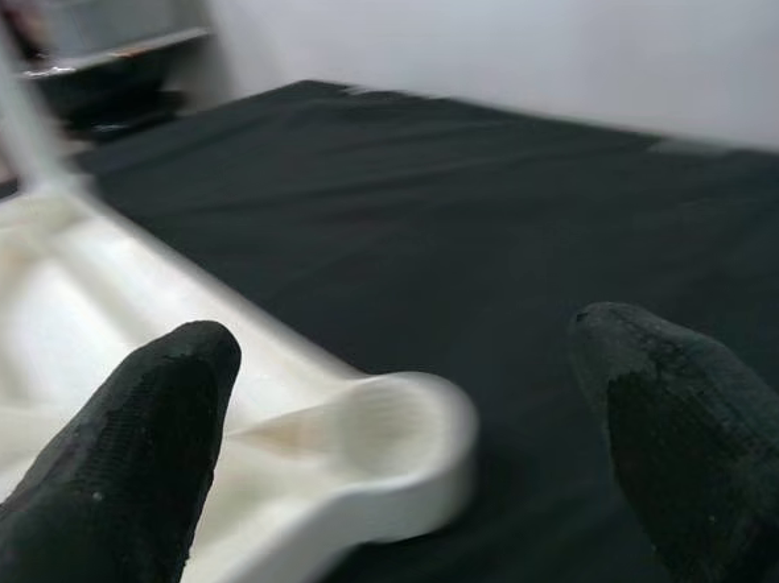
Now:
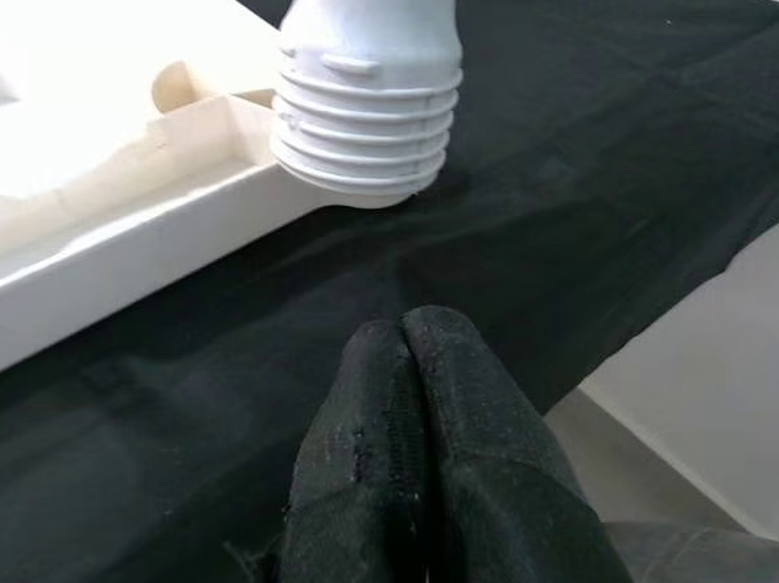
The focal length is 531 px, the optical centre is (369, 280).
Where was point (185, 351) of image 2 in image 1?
out of view
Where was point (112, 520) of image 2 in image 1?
out of view
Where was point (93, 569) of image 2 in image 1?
out of view
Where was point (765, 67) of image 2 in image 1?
out of view
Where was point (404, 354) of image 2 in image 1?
on the gripper
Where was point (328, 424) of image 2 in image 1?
on the gripper
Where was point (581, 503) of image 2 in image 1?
on the gripper
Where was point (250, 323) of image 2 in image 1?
out of view
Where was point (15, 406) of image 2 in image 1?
out of view
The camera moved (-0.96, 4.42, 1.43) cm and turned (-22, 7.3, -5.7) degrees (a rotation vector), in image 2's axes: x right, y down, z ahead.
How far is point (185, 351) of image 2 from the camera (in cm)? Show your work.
In image 1: out of view, so can't triangulate
Depth ≈ 19.9 cm
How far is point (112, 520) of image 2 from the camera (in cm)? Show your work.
In image 1: out of view, so can't triangulate
Depth ≈ 16.7 cm
